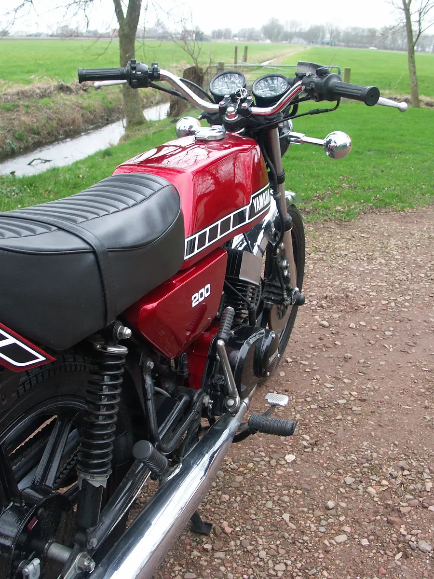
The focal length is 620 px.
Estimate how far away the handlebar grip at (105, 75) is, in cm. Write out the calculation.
Opposite edges: (78, 75), (126, 72)
True span ≈ 11.9 cm
Span in pixels = √((126 - 78)² + (75 - 72)²) = 48 px
Distance = focal length × true span / span in pixels = 620 × 11.9 / 48 = 153.7 cm
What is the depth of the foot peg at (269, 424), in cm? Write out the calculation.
Opposite edges: (248, 421), (294, 429)
True span ≈ 10.3 cm
Span in pixels = √((294 - 248)² + (429 - 421)²) = 47 px
Distance = focal length × true span / span in pixels = 620 × 10.3 / 47 = 135.9 cm
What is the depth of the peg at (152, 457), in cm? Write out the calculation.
Opposite edges: (135, 443), (165, 472)
True span ≈ 7.5 cm
Span in pixels = √((165 - 135)² + (472 - 443)²) = 42 px
Distance = focal length × true span / span in pixels = 620 × 7.5 / 42 = 110.7 cm
